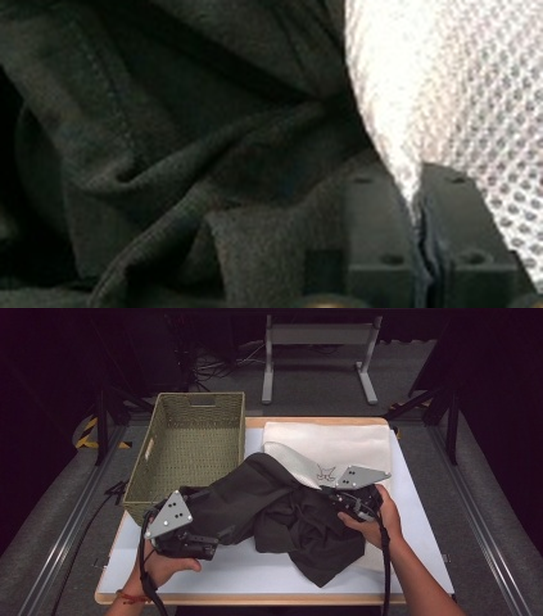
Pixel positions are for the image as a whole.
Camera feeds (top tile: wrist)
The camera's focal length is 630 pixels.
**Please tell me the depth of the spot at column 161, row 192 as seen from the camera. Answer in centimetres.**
17.4

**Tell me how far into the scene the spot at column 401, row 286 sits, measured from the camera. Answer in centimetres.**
7.5

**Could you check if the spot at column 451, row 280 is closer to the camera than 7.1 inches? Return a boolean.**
true

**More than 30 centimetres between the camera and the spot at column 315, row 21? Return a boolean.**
false

